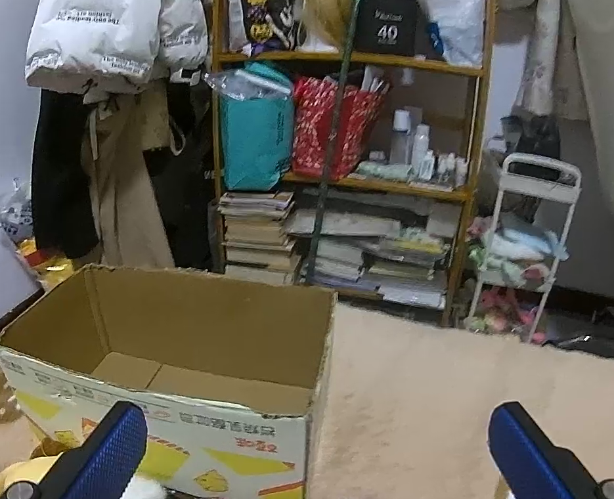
<question>Find the distance between the spot at x=431, y=350 and the camera. (Unit: inches)</question>
<answer>Depth: 17.3 in.</answer>
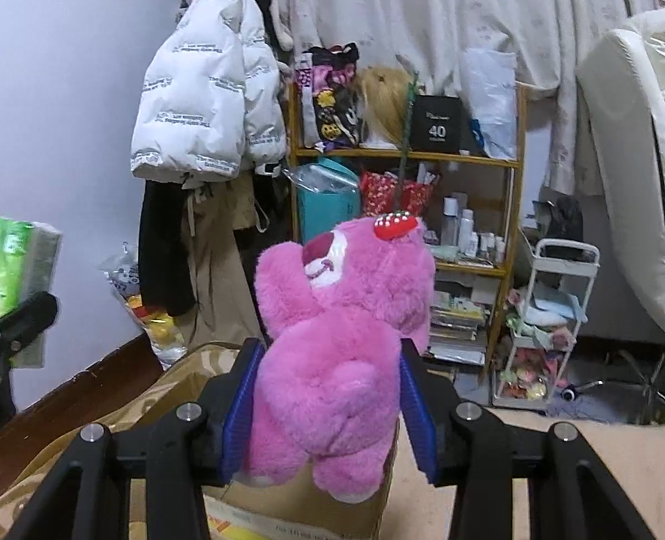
<question>Find the distance between the spot at x=406, y=405 and the camera. (Unit: inches)</question>
<answer>Depth: 3.7 in.</answer>
